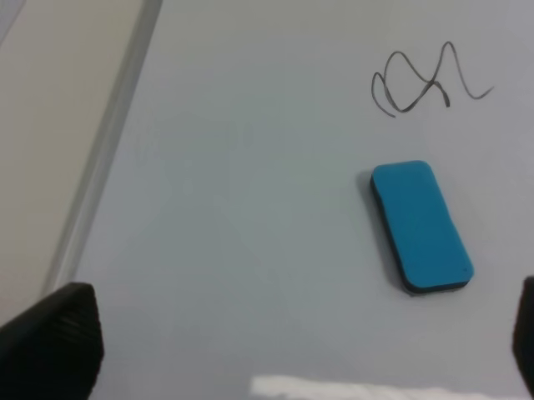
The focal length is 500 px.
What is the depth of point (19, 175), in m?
0.378
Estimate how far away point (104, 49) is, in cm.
44.3
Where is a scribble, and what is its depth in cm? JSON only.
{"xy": [425, 81], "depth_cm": 42.4}
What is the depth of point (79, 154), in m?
0.387
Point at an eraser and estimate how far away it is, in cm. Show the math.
Position in the image: (421, 226)
Endpoints: (400, 163), (443, 290)
Size in pixels = √((443 − 400)² + (290 − 163)²) = 134 px
Physical size ≈ 9.5 cm
Depth = focal length × physical size / size in pixels = 500 × 9.5 / 134 = 35.4 cm
